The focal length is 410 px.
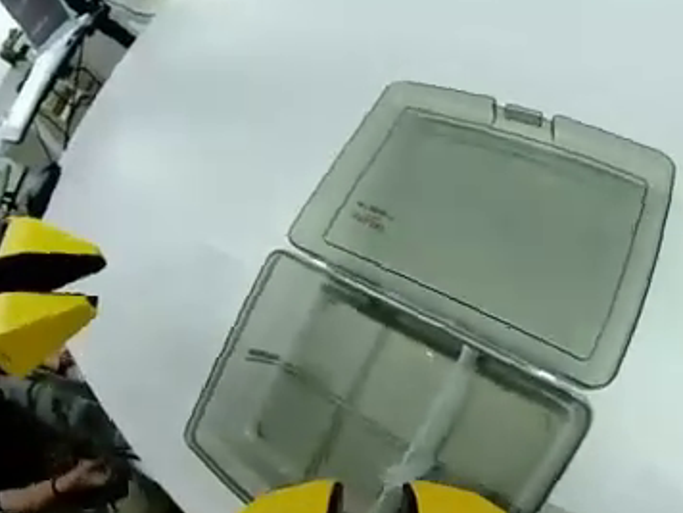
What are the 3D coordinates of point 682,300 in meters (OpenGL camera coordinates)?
(0.165, -0.016, -0.145)

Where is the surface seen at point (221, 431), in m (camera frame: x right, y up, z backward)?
(-0.069, -0.097, -0.206)

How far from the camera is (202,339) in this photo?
0.270m

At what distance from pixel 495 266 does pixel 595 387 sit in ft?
0.238

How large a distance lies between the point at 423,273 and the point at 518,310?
0.156 ft

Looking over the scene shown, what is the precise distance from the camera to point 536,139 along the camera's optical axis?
0.611 feet

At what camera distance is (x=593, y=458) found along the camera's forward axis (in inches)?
5.56

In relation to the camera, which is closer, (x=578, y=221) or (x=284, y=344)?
(x=578, y=221)

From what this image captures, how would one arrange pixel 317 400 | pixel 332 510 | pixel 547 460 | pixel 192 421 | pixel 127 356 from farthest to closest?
pixel 127 356, pixel 317 400, pixel 192 421, pixel 547 460, pixel 332 510

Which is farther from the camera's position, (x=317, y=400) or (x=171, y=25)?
(x=171, y=25)

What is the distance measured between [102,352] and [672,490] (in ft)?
1.431

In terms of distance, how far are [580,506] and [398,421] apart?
10.2cm

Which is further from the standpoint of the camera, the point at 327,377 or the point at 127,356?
the point at 127,356

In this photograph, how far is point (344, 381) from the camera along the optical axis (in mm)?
211

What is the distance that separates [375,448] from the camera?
190mm

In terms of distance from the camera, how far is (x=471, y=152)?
20.3cm

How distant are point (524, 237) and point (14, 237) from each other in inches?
8.59

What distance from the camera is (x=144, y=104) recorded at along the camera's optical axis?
458mm

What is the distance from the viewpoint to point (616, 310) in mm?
138

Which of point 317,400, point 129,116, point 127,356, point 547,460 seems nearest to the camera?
point 547,460

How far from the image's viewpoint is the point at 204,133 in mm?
357

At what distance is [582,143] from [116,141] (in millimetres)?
521

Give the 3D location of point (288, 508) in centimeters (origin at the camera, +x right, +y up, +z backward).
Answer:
(-1.3, -5.6, -7.8)
